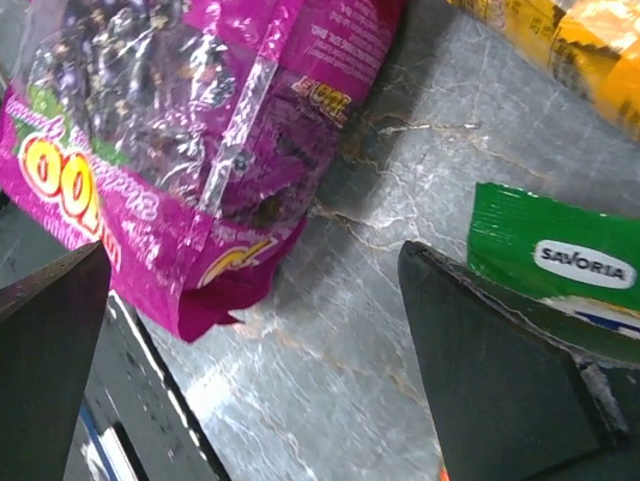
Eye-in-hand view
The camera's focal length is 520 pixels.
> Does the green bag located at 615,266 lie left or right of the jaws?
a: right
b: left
a
